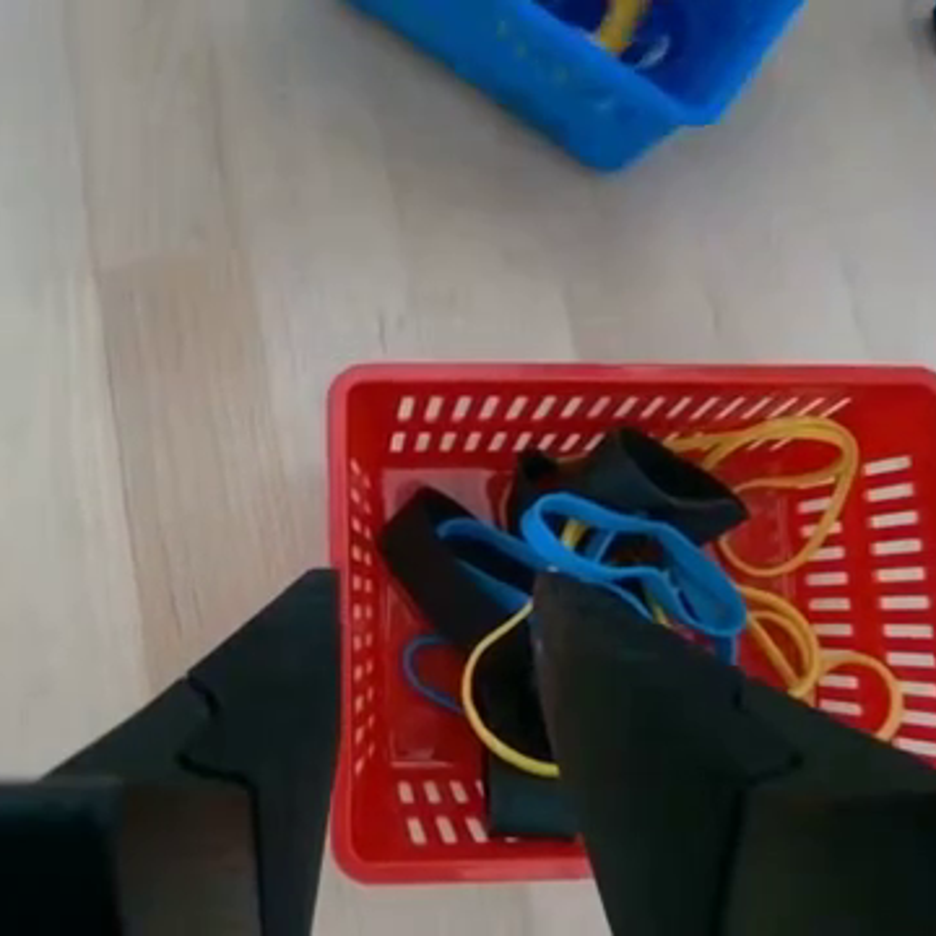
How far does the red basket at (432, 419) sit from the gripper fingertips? 0.115 m
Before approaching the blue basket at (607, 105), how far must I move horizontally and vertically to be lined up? right 0.056 m and up 0.067 m
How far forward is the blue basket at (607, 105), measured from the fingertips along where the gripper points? 0.159 m
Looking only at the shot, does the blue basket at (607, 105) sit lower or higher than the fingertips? higher
